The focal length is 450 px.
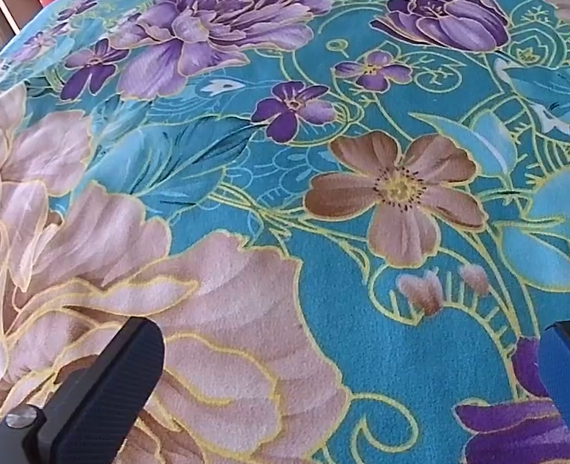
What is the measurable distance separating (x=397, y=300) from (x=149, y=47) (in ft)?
0.933

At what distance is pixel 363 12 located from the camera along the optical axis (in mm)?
284

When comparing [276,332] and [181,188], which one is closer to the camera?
[276,332]

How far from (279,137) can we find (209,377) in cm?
12.2

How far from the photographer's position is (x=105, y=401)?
0.276ft

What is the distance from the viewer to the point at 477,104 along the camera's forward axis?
8.08 inches

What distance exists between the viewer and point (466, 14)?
25.8 cm

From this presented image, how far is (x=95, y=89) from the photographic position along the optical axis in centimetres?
31.4

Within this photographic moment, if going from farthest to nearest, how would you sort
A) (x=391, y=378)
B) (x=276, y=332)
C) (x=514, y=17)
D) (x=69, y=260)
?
(x=514, y=17) → (x=69, y=260) → (x=276, y=332) → (x=391, y=378)

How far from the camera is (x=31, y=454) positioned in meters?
0.063

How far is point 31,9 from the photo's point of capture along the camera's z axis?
1.232 m

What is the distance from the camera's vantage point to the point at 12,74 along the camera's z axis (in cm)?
37.2

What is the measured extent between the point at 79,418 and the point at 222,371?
0.302ft

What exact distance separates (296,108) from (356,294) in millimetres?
114

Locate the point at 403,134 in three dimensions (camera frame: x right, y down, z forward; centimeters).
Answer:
(5.6, -4.6, 20.7)

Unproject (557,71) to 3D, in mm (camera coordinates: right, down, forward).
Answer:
(150, -88, 205)

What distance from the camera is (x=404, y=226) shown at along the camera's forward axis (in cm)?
17.7

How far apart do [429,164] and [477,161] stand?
0.86 inches

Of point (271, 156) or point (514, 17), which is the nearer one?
point (271, 156)

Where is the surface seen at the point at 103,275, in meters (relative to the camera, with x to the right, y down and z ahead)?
(-0.088, 0.022, 0.207)

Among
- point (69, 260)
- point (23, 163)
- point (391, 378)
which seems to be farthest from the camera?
point (23, 163)

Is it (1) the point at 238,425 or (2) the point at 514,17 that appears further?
(2) the point at 514,17
